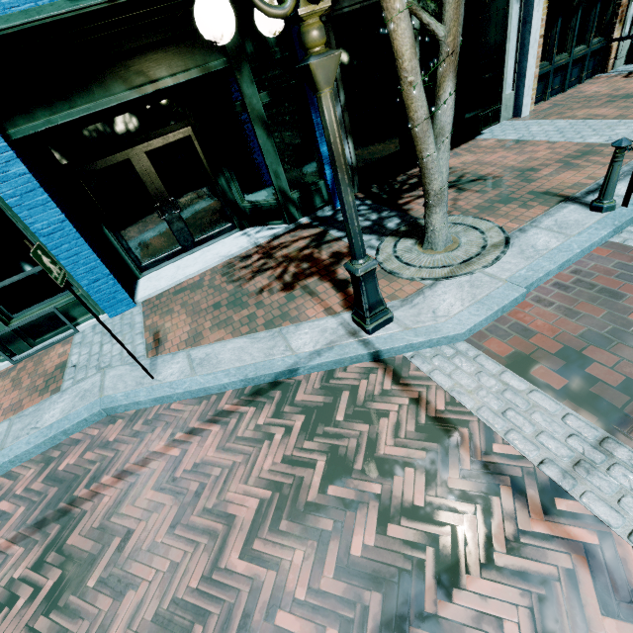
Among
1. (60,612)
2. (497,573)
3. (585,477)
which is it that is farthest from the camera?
(60,612)

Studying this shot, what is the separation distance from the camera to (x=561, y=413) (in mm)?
2629

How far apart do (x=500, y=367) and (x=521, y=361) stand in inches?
8.1

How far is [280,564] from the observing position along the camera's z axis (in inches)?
93.6

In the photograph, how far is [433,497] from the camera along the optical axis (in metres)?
2.43

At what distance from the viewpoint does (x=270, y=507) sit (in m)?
2.70

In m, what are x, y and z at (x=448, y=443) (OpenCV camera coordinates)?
(1.13, 1.09, 2.71)

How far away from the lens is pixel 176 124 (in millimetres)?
5848

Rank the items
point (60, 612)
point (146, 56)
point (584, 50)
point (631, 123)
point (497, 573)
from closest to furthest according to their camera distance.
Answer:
point (497, 573) < point (60, 612) < point (146, 56) < point (631, 123) < point (584, 50)

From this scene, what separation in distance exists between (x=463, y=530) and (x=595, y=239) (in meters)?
3.84

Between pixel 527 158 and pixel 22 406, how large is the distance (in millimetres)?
9751

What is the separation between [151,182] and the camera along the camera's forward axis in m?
6.20

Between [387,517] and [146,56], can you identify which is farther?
[146,56]

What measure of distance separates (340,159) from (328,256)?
280cm

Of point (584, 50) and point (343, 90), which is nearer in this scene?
point (343, 90)

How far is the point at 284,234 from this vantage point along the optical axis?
6.71 meters

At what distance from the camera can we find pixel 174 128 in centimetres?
586

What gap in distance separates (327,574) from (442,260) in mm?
3807

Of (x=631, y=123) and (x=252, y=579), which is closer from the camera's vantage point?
(x=252, y=579)

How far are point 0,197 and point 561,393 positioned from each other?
24.2 feet

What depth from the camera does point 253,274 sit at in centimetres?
574

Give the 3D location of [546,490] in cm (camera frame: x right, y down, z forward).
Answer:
(166, 125, 228)

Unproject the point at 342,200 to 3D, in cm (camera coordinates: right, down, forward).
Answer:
(24, -107, 292)
